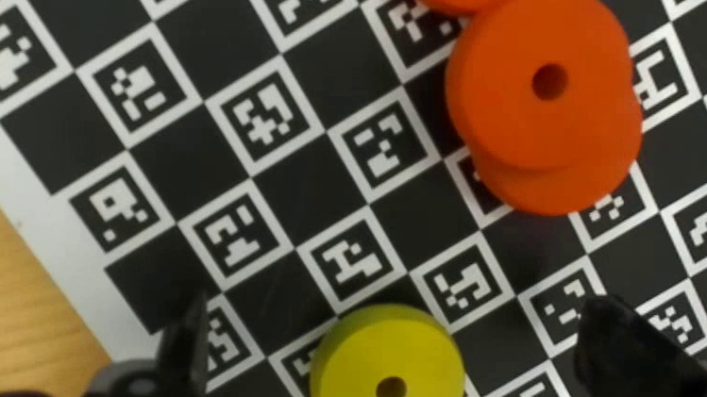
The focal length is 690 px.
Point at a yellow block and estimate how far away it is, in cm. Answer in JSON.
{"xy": [389, 361], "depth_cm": 16.0}
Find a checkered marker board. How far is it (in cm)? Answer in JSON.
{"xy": [167, 47], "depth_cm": 14.9}
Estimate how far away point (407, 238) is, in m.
0.164
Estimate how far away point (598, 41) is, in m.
0.136
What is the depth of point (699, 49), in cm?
15.9
